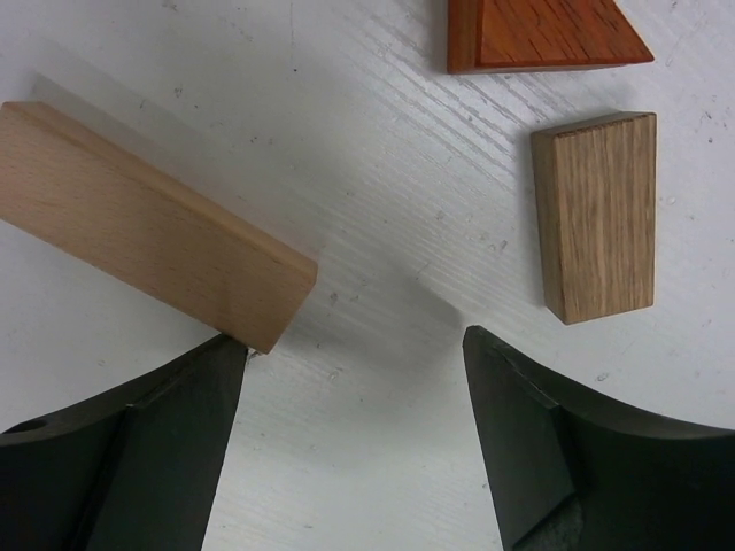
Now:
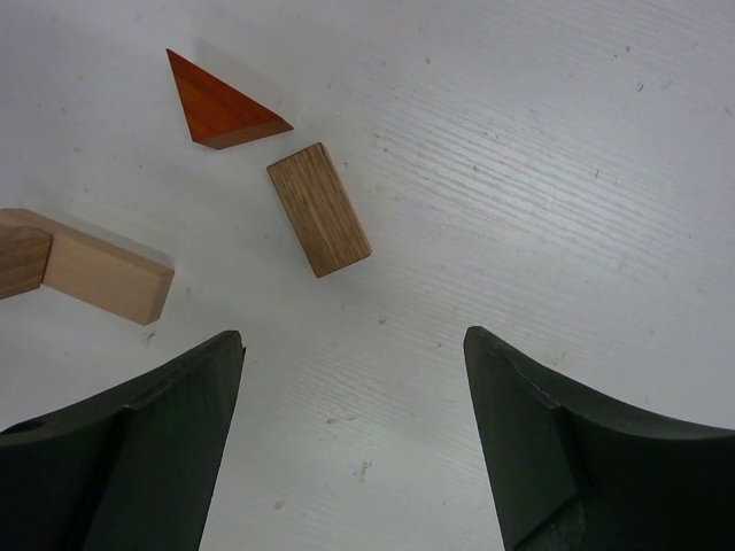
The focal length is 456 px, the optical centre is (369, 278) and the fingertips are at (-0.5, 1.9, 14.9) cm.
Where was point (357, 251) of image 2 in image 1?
[638, 297]
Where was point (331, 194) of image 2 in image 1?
[638, 205]
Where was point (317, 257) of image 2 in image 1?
[579, 297]
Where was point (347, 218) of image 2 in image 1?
[645, 248]
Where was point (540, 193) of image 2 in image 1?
out of view
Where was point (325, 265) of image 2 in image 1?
[585, 309]
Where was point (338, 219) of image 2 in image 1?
[631, 247]
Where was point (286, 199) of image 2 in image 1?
[567, 197]
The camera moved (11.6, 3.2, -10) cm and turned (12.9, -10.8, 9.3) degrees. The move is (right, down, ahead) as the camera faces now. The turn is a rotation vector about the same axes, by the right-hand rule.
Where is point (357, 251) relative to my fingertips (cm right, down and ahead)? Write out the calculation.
Match in image 1: (638, 297)
Lens distortion: small
With the camera's turn undone = (638, 297) rotated by (-12.9, 10.8, -9.3) degrees = (788, 353)
Parallax in x = 788 − 357 = 431 px
Pixels from centre = 788 − 369 = 419 px
Depth = (focal length × move right − pixels from centre × move ahead) / parallax = (456 × 11.6 − 419 × (-10)) / 431 = (5289.6 − (-4190)) / 431 = 9479.6 / 431 = 22.0 cm
Right of the camera = (x − centre x) × depth / focal length = (357 − 369) × 22.0 / 456 = -0.6 cm
Down from the camera = (y − centre y) × depth / focal length = (251 − 278) × 22.0 / 456 = -1.3 cm
Offset = (right, down, depth) − fingertips = (-0.6, -1.3, 22.0) − (-0.5, 1.9, 14.9) = (-0.1, -3.2, 7.1) cm
If I closed now, would that point be between the fingertips? no
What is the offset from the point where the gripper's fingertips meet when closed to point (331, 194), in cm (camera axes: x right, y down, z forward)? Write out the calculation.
Match in image 1: (638, 205)
Lens distortion: small
With the camera's turn undone = (638, 205) rotated by (-12.9, 10.8, -9.3) degrees = (752, 250)
Parallax in x = 752 − 331 = 421 px
Pixels from centre = 752 − 369 = 383 px
Depth = (focal length × move right − pixels from centre × move ahead) / parallax = (456 × 11.6 − 383 × (-10)) / 421 = (5289.6 − (-3830)) / 421 = 9119.6 / 421 = 21.7 cm
Right of the camera = (x − centre x) × depth / focal length = (331 − 369) × 21.7 / 456 = -1.8 cm
Down from the camera = (y − centre y) × depth / focal length = (194 − 278) × 21.7 / 456 = -4.0 cm
Offset = (right, down, depth) − fingertips = (-1.8, -4.0, 21.7) − (-0.5, 1.9, 14.9) = (-1.3, -5.9, 6.8) cm
If I closed now, would that point be between the fingertips? no
